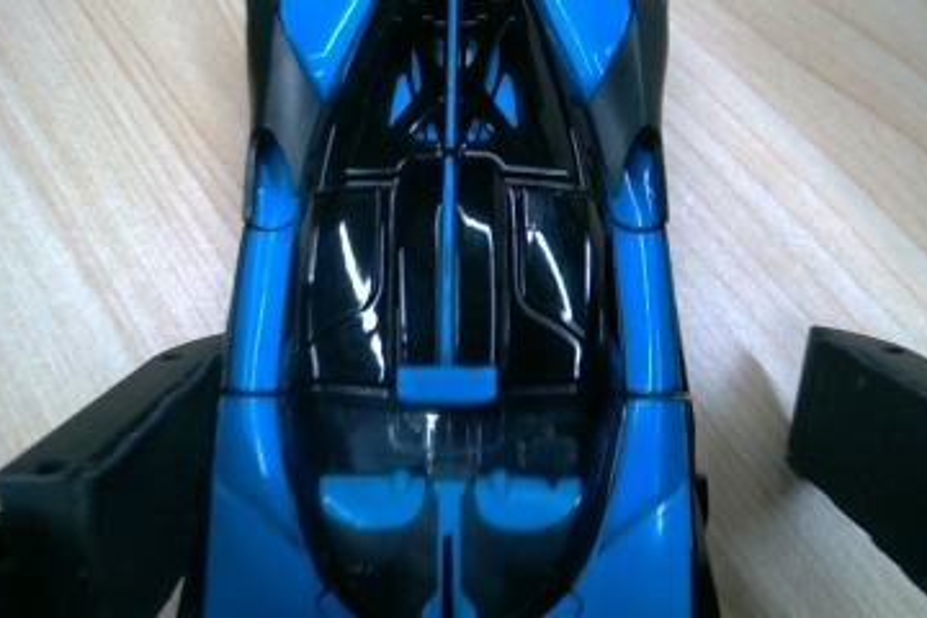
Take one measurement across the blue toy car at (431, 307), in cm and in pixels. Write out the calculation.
True span ≈ 5.7 cm
Edges: (233, 307), (673, 307)
Apparent span = 673 - 233 = 440 px
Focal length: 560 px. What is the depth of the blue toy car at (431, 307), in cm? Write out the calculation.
Distance = focal length × true span / apparent span = 560 × 5.7 / 440 = 7.3 cm
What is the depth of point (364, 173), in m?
0.072
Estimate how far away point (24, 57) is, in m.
0.115
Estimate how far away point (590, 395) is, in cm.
6.9
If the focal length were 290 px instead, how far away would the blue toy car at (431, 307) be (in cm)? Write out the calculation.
Distance = focal length × true span / apparent span = 290 × 5.7 / 440 = 3.8 cm
